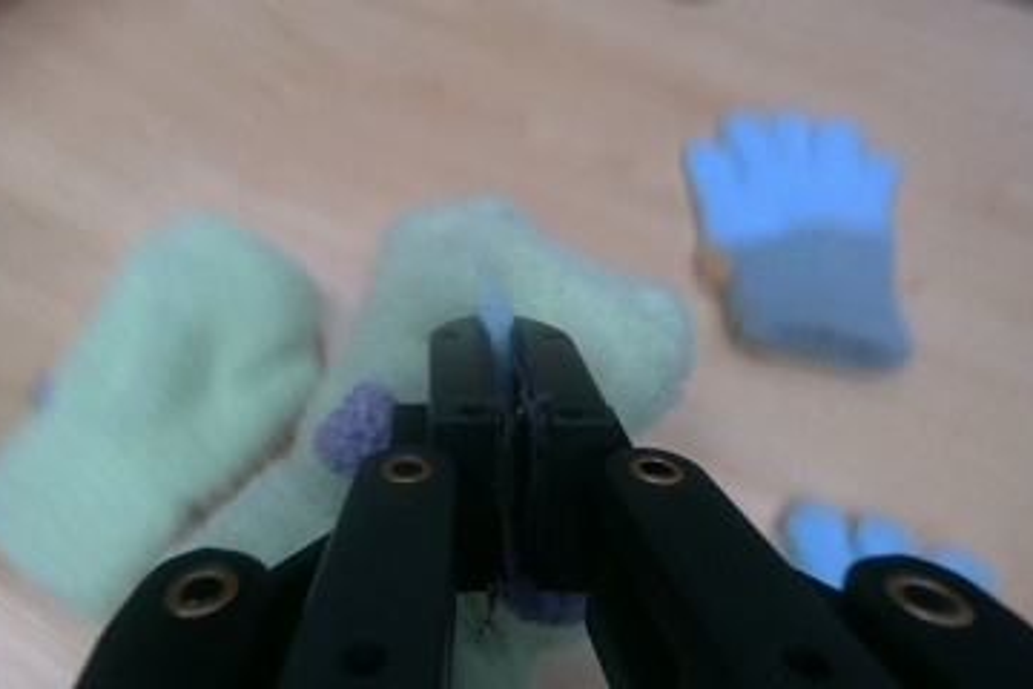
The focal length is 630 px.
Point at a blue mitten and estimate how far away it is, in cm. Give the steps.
Location: (793, 190)
Opposite edges: (703, 247), (889, 234)
Size in the image = √((889 - 703)² + (247 - 234)²) = 186 px
True size ≈ 7.4 cm
Distance from the camera = focal length × true size / size in the image = 630 × 7.4 / 186 = 25.1 cm
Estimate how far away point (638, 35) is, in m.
0.317
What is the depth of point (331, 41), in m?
0.296
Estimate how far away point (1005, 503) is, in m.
0.200
